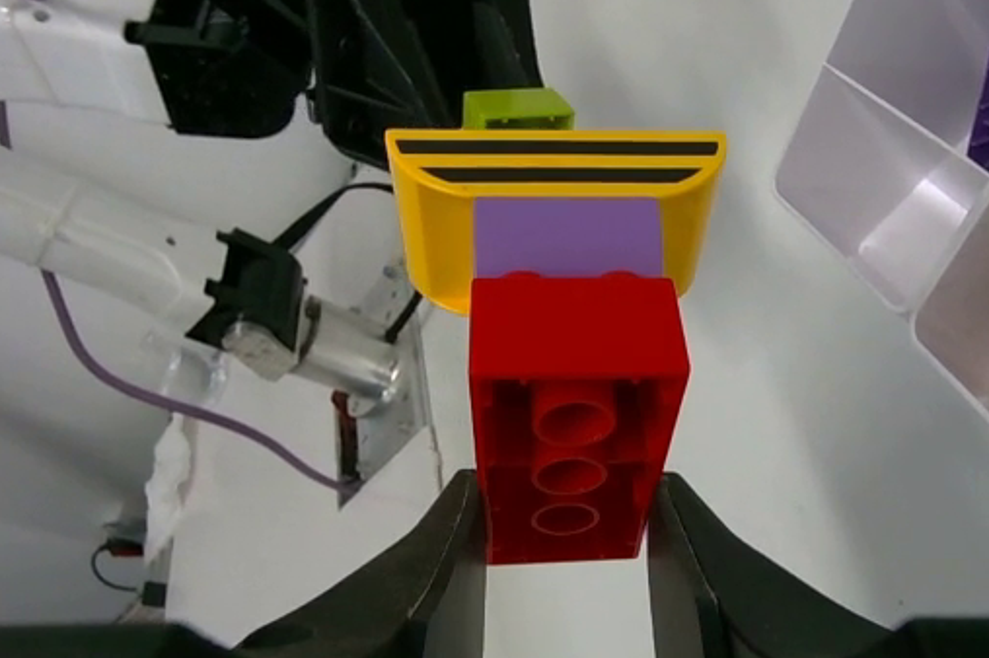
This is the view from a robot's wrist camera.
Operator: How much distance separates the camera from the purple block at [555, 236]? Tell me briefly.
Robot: The camera is 119 mm from the purple block at [555, 236].
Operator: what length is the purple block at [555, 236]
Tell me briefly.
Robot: It measures roughly 29 mm.
